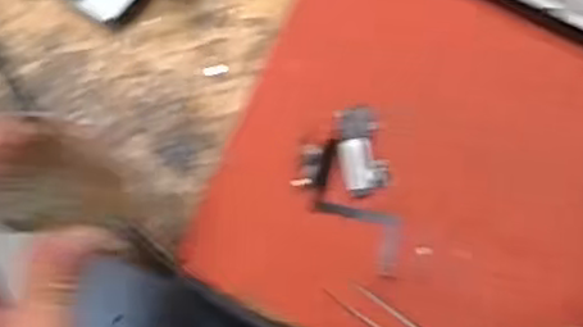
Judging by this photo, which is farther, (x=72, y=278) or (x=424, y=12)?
(x=424, y=12)

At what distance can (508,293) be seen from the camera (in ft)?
1.284

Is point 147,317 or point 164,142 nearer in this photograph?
point 164,142

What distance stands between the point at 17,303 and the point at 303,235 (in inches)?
5.33

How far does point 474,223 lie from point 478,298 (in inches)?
1.23

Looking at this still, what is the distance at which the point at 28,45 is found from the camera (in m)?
0.403

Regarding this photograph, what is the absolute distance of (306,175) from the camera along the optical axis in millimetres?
390

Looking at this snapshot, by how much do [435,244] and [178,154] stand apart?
0.118 meters

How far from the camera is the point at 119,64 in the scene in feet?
1.336

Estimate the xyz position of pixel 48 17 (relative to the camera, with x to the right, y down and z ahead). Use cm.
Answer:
(-11.2, -6.7, 40.7)

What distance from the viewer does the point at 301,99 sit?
398 mm

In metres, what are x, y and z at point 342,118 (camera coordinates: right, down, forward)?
(0.022, -0.020, 0.398)

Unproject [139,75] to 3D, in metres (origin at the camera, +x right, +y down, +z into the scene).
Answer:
(-0.070, -0.040, 0.407)

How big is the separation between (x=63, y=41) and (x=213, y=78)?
2.81 inches

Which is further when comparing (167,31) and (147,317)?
(147,317)

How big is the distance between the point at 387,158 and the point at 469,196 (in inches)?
1.50

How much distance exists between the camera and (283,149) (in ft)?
1.297

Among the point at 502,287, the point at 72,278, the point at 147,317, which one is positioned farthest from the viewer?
the point at 147,317

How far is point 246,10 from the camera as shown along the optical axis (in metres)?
0.414

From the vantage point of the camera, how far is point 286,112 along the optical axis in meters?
0.397

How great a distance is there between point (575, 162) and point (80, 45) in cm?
22.3

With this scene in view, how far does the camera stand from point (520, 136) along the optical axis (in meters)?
0.398

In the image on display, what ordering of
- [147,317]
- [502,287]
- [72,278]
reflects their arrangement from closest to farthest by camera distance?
[72,278] < [502,287] < [147,317]
